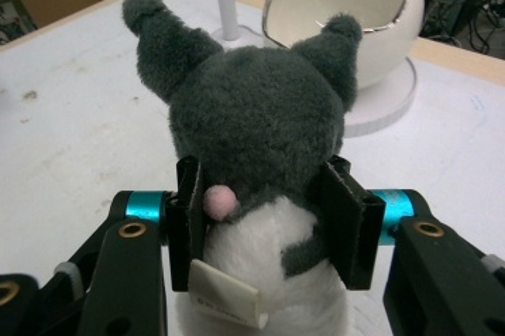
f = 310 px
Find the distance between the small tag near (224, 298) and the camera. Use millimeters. The depth is 70 millimeters.
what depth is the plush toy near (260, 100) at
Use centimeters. 7 centimeters, roughly.
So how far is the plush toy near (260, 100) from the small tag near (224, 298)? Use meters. Roughly 0.05 meters in a straight line.
